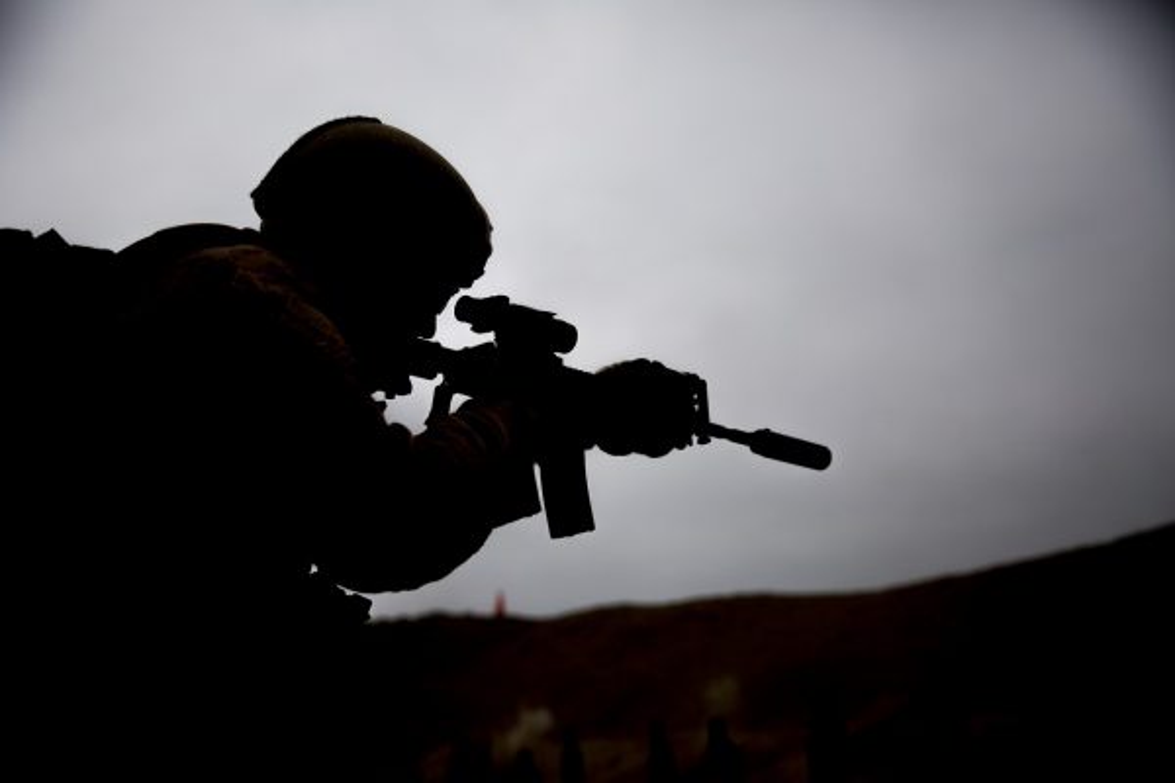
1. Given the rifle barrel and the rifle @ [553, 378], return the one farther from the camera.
rifle barrel
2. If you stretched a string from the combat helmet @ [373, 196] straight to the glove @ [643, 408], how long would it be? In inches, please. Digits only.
17.5
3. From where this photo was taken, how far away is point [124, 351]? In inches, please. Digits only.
26.7
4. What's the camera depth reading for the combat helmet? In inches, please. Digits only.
34.6
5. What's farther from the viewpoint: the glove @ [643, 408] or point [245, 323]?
glove @ [643, 408]
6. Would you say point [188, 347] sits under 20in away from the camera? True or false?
false
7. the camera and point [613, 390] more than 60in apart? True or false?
false
